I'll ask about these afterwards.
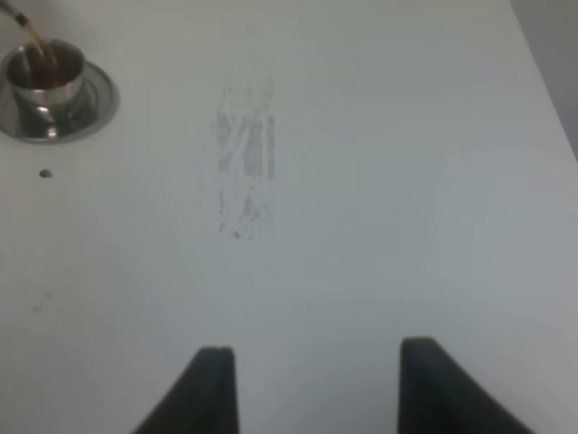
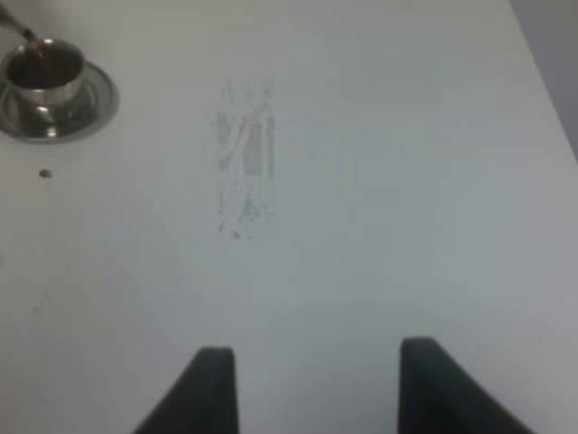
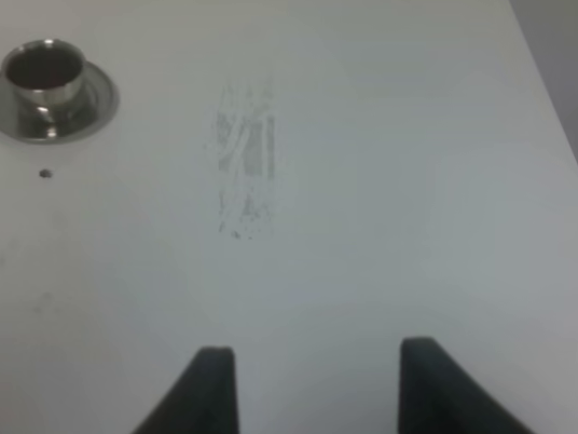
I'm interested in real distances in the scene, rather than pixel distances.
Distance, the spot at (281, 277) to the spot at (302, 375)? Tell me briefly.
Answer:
~2.7 inches
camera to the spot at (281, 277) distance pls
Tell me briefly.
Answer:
Roughly 16.5 inches.
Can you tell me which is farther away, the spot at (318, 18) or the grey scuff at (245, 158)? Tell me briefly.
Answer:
I think the spot at (318, 18).
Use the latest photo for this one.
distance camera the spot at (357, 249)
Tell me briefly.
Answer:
Its depth is about 17.3 inches.
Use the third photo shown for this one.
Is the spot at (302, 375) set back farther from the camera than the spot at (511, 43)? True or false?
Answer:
False
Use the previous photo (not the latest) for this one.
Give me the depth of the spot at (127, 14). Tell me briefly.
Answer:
Maybe 22.9 inches.
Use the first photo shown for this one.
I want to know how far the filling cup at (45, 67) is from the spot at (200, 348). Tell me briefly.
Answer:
About 9.5 inches, straight-line.
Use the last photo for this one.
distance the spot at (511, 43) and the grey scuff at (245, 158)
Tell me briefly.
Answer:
Best guess: 11.5 inches.
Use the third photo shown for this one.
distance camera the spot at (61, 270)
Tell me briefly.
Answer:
It's roughly 16.0 inches from the lens.
